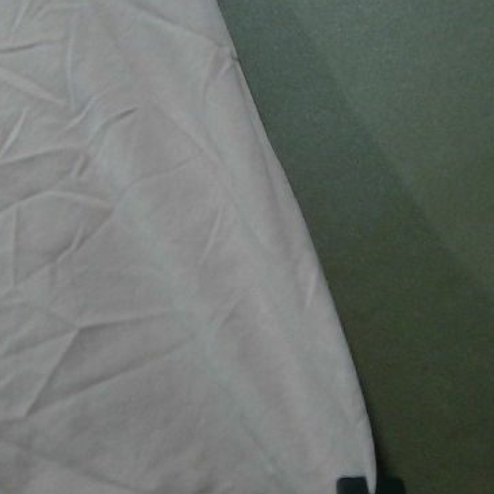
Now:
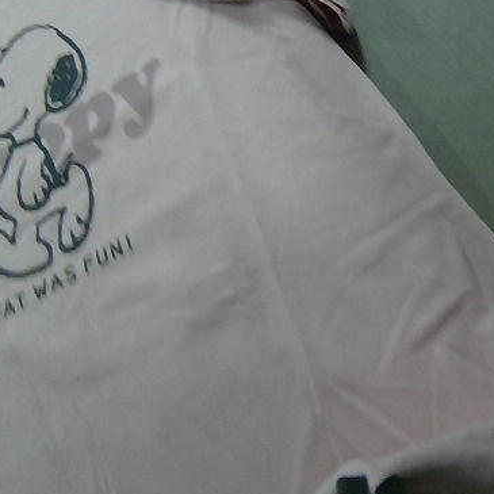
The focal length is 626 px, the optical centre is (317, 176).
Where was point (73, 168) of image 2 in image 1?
out of view
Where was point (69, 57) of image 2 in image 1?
out of view
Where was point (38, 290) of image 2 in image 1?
out of view
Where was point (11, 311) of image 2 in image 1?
out of view
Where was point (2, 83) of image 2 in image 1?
out of view
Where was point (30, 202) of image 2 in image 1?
out of view
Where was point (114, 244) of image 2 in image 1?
out of view
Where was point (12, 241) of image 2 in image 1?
out of view
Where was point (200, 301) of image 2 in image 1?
out of view
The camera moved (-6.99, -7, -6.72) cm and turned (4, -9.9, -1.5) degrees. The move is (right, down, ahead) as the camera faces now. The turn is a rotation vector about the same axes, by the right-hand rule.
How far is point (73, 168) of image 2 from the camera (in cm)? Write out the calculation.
Same point in image 1: out of view, so can't triangulate
Depth by eye ≈ 37.0 cm
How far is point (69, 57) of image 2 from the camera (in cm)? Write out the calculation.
Same point in image 1: out of view, so can't triangulate
Depth by eye ≈ 39.6 cm
